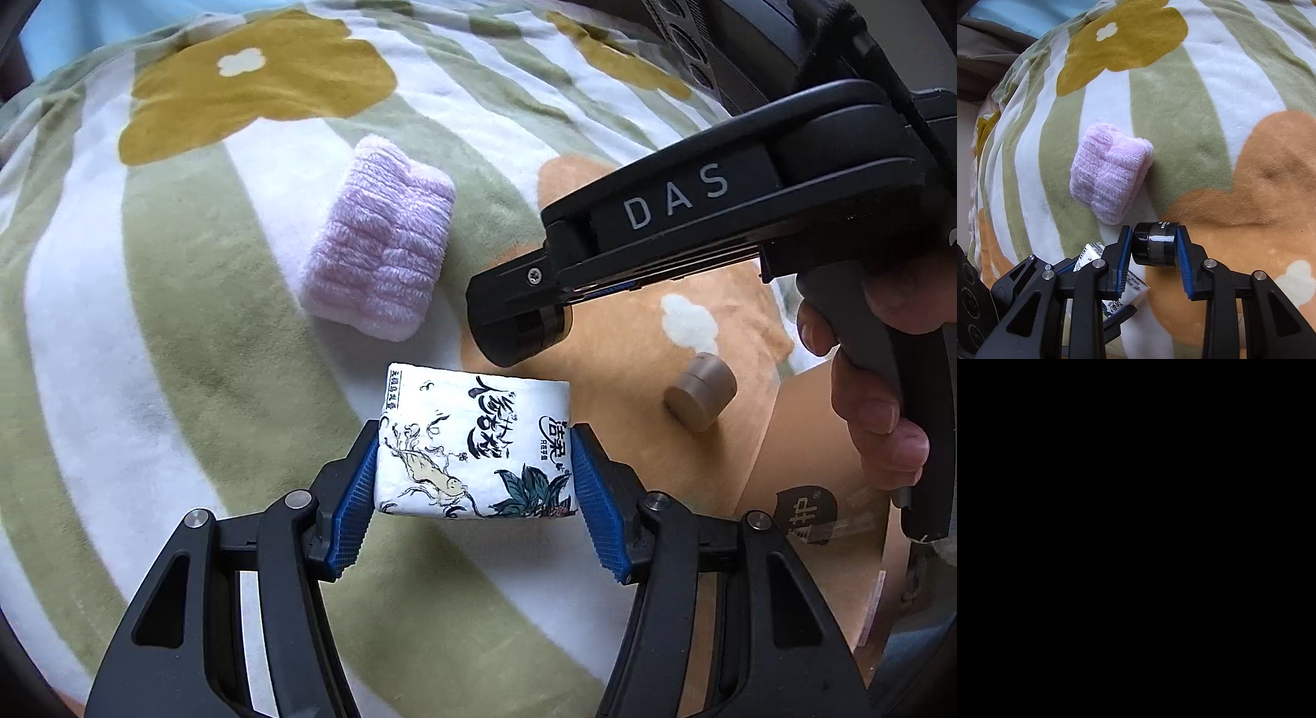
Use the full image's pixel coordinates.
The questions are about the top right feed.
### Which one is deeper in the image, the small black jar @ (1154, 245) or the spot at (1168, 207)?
The spot at (1168, 207).

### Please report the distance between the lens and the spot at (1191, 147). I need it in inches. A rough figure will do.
5 inches.

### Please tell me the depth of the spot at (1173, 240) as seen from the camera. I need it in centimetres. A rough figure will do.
10 centimetres.

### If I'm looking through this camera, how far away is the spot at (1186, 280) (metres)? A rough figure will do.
0.07 metres.

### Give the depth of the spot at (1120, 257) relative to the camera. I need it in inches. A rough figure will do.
3 inches.

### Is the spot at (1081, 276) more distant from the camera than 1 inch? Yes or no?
Yes.

